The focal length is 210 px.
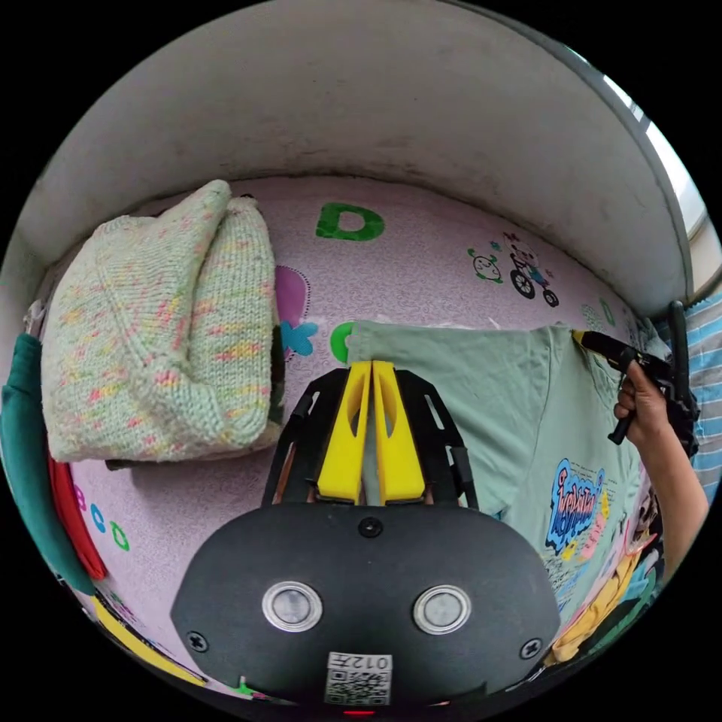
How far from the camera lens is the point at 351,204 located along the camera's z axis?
273 millimetres

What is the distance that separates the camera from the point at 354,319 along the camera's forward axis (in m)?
0.215

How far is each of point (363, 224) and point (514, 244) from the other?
302 millimetres

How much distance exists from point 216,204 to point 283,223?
0.156 meters

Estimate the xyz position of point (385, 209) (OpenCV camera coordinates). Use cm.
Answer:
(3.6, -24.8, 27.9)

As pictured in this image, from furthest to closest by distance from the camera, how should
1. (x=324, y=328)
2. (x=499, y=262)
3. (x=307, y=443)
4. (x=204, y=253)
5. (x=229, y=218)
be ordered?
(x=499, y=262), (x=324, y=328), (x=229, y=218), (x=204, y=253), (x=307, y=443)

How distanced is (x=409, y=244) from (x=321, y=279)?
13.5 cm

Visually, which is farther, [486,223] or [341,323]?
[486,223]

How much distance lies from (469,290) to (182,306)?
0.972 feet

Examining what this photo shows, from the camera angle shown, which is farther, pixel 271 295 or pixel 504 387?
pixel 504 387

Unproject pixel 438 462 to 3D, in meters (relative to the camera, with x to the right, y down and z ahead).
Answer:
(0.027, 0.034, 0.070)

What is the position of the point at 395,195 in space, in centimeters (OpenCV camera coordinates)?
(5.7, -29.8, 29.6)

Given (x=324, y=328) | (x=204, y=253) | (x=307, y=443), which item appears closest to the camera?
(x=307, y=443)

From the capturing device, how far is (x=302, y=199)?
10.49 inches

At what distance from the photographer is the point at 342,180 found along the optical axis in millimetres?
296

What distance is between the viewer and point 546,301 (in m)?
0.277

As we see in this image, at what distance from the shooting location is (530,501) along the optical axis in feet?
0.585

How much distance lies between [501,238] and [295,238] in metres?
0.365

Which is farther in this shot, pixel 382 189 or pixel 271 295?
pixel 382 189

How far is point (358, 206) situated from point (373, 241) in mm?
86

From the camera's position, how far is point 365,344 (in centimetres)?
20.7

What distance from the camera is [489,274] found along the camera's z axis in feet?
0.874

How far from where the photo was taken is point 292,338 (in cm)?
20.1
